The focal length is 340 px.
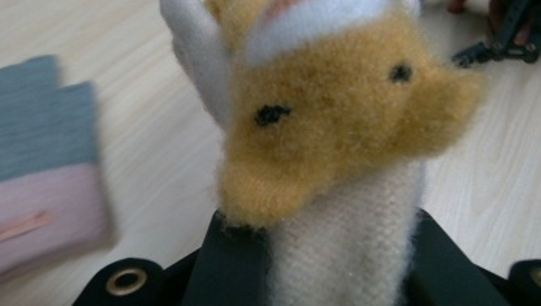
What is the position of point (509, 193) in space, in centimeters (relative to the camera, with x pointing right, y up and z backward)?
(18.7, -3.2, -26.3)

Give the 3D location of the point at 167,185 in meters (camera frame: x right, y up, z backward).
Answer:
(-0.071, -0.022, -0.234)

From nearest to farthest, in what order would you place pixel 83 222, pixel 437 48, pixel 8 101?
pixel 83 222, pixel 8 101, pixel 437 48

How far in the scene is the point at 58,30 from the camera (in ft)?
0.928

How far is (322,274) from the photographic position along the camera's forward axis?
0.226 feet

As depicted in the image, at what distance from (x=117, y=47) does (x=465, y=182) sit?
305 millimetres

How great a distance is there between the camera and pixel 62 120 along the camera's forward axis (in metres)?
0.231

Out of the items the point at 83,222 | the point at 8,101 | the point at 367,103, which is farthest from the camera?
the point at 8,101

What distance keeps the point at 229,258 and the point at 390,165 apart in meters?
0.037

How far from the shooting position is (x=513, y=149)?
28.2 cm

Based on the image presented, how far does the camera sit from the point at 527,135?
29.1 cm

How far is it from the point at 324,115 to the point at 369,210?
2.1 cm

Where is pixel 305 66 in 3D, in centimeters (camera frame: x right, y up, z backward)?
(0.6, 1.6, -6.1)

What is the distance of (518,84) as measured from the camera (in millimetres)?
317

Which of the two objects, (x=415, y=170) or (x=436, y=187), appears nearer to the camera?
(x=415, y=170)

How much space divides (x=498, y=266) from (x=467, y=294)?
229mm

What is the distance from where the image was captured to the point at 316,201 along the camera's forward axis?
0.235 ft

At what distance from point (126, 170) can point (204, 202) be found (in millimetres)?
59

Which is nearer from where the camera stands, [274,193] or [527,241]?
[274,193]

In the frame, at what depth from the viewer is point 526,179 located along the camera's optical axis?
27.1cm

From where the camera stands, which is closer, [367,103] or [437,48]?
[367,103]

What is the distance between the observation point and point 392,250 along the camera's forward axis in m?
0.065
